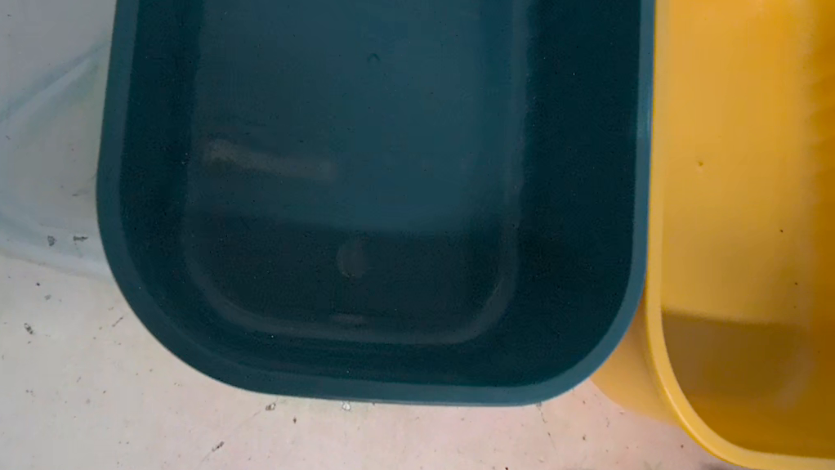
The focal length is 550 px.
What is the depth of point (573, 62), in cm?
21.9
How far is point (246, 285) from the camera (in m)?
0.207
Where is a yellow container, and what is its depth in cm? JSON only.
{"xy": [802, 341], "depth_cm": 27.4}
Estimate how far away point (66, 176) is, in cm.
19.5
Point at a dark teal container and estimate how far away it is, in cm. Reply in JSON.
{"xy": [372, 167], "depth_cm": 22.4}
